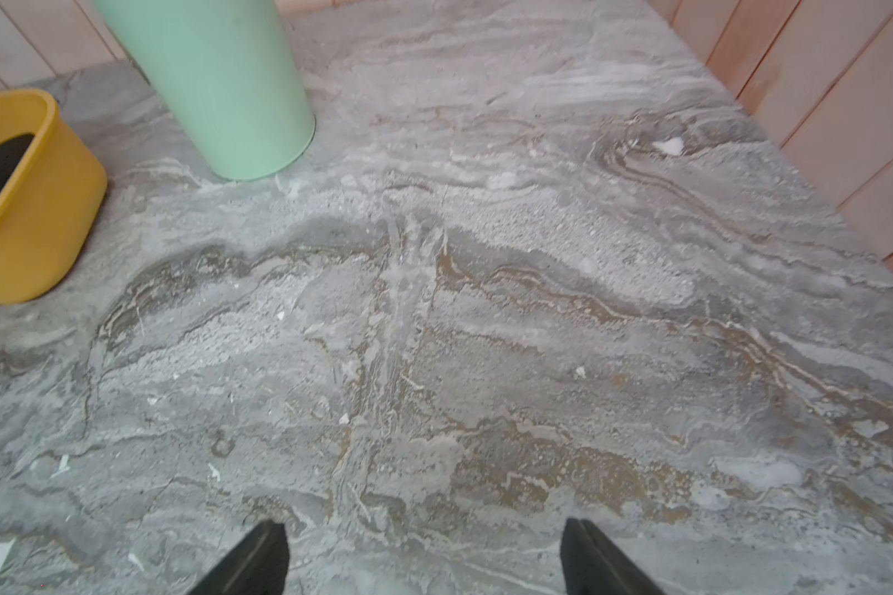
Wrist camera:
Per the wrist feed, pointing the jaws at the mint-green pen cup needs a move up.
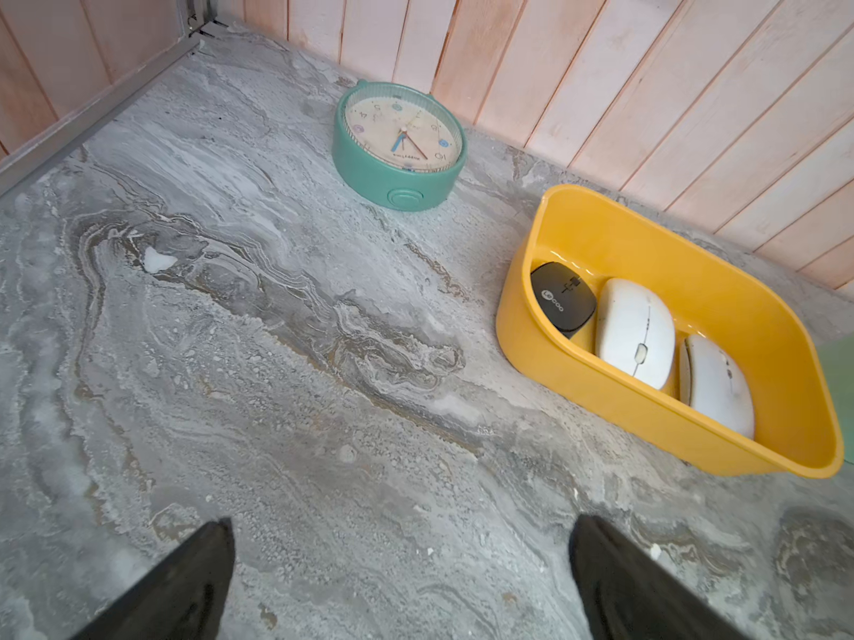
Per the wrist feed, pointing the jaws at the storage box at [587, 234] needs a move up.
